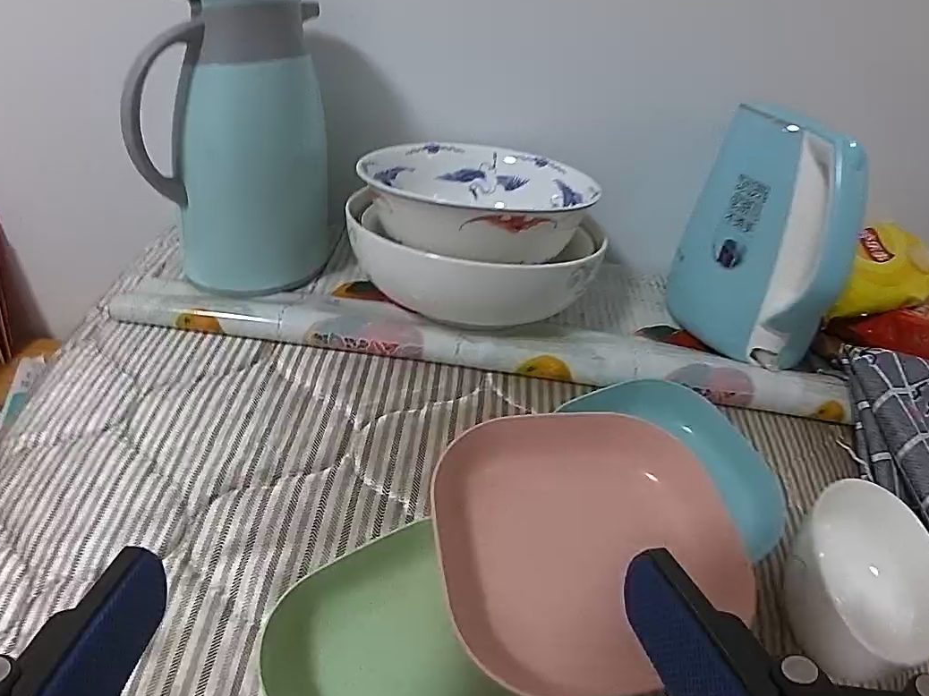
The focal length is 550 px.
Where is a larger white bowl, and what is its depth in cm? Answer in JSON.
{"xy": [462, 292], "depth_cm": 33.9}
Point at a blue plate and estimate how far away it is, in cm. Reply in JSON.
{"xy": [745, 482], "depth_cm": 29.1}
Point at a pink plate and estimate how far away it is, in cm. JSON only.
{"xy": [547, 506], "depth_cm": 25.6}
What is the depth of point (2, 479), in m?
0.290
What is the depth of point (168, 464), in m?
0.311
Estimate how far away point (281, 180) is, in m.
0.379
